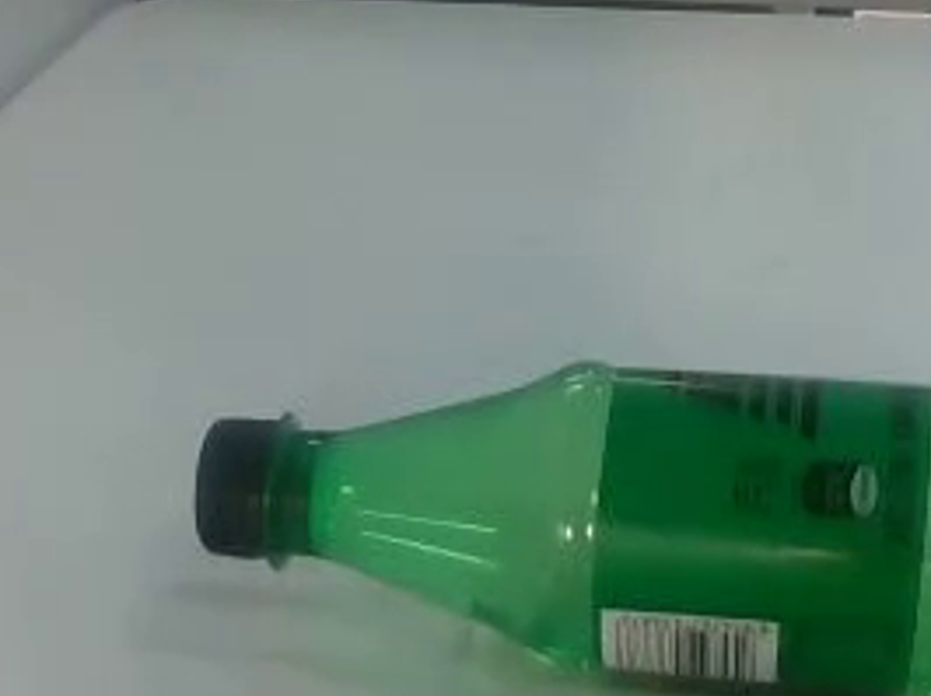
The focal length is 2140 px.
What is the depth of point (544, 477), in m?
0.400
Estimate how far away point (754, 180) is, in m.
0.666
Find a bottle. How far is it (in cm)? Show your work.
Location: (796, 536)
Endpoints: (603, 670), (629, 373)
Apparent size = sqrt((629 - 603)^2 + (670 - 373)^2) = 298 px
True size ≈ 5.7 cm
Distance from the camera = focal length * true size / apparent size = 2140 * 5.7 / 298 = 40.9 cm
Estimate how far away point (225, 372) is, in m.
0.558
